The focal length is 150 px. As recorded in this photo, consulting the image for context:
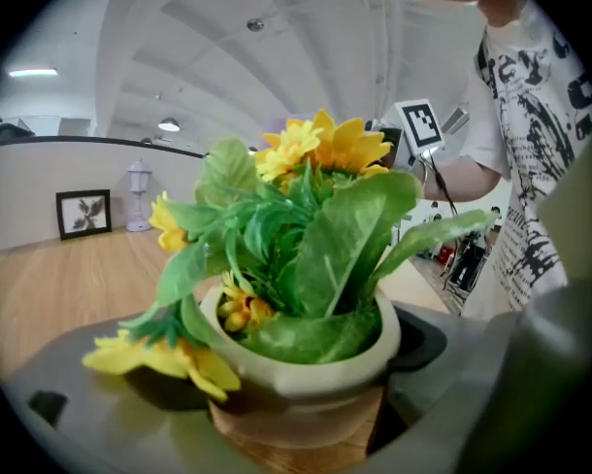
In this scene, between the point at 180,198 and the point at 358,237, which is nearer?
the point at 358,237

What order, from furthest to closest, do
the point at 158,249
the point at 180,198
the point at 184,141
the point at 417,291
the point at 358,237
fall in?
the point at 184,141 → the point at 180,198 → the point at 417,291 → the point at 158,249 → the point at 358,237

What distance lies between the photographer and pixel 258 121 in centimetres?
420.8

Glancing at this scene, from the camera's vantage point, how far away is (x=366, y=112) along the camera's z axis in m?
2.92

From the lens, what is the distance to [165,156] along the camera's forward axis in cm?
32.8

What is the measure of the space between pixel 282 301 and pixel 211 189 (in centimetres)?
8.3

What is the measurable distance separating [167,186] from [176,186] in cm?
3.2

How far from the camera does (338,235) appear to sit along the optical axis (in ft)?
0.24

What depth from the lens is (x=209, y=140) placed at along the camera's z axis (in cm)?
492.3

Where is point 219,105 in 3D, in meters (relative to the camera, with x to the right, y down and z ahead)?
(-2.250, -3.909, 3.105)

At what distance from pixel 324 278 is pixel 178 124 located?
4354mm

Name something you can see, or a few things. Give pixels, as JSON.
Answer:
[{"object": "small white lamp", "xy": [139, 194]}, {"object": "cream pot", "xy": [307, 367]}]

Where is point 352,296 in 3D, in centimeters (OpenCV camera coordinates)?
(3.5, 3.7, 8.4)

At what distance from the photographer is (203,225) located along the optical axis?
76mm

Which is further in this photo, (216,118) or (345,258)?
(216,118)

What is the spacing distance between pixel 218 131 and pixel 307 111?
353.2 cm

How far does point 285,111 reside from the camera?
3.60m

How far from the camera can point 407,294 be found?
0.27 metres
